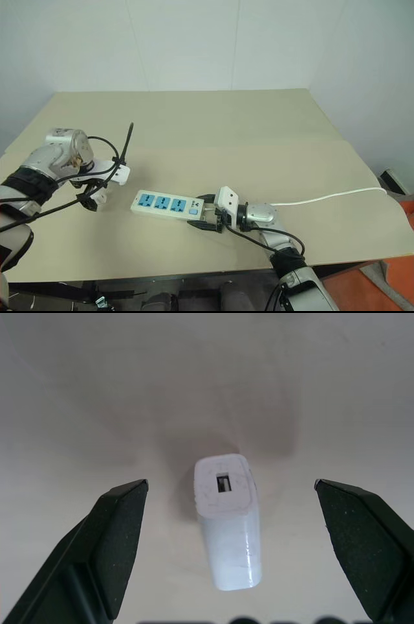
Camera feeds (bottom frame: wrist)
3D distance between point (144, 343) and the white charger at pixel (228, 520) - 6.3 centimetres.
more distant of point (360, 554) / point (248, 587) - Point (248, 587).
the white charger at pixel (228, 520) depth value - 8.5 centimetres.
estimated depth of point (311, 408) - 9.6 centimetres.
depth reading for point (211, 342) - 8.1 centimetres.
